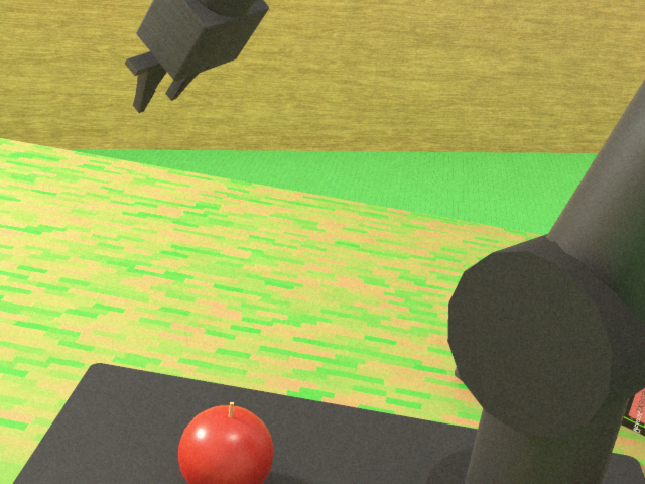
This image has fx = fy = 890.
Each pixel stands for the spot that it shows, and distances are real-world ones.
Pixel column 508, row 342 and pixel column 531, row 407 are 3.6 centimeters apart.
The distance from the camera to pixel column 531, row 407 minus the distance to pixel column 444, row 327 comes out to -37.0 centimeters.
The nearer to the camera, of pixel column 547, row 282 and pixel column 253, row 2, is pixel column 547, row 282.
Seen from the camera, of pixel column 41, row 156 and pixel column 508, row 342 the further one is pixel column 41, row 156.
